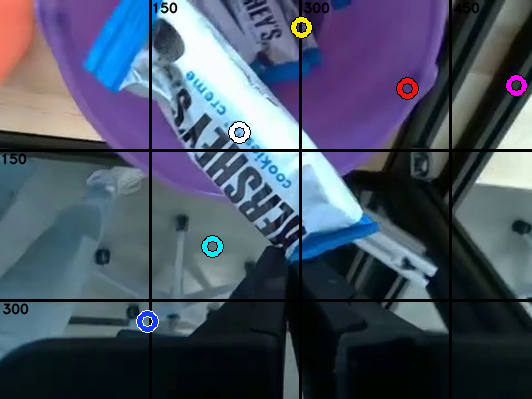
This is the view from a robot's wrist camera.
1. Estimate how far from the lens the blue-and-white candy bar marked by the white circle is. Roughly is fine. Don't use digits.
eighty-six millimetres
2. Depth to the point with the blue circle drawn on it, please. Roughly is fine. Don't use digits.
one thousand five hundred fifty-three millimetres
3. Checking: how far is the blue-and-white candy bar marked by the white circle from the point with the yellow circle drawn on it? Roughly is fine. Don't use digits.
one hundred fifty-five millimetres
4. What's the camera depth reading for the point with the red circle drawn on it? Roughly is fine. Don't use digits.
one hundred sixty-one millimetres
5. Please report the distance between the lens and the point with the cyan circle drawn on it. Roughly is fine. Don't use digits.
one thousand five hundred twenty-five millimetres
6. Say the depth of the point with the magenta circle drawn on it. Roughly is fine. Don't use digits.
two hundred sixty-two millimetres
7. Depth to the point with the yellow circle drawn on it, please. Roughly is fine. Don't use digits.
two hundred twelve millimetres
